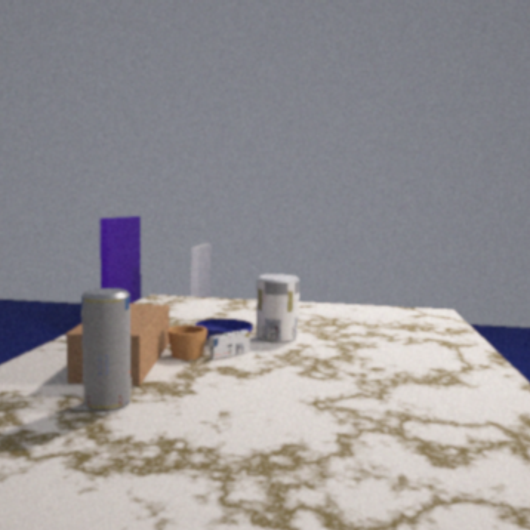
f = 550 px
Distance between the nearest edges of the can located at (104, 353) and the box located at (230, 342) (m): 0.20
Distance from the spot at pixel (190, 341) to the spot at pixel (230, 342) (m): 0.07
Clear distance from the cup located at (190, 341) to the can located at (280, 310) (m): 0.12
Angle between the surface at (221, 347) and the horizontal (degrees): 90
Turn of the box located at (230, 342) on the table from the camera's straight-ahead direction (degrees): 49
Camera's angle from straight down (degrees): 84
